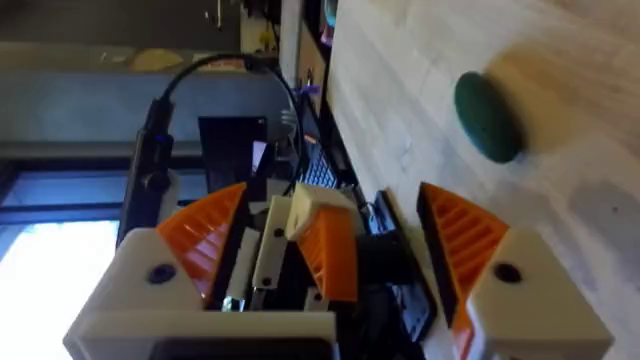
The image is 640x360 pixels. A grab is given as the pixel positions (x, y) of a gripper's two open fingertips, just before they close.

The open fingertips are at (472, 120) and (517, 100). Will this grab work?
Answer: Yes

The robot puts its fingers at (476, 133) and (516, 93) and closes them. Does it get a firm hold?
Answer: Yes

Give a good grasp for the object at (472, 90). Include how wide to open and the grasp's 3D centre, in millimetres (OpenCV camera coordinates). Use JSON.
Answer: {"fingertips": [[471, 147], [530, 88]], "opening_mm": 78, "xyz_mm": [136, -42, 287]}

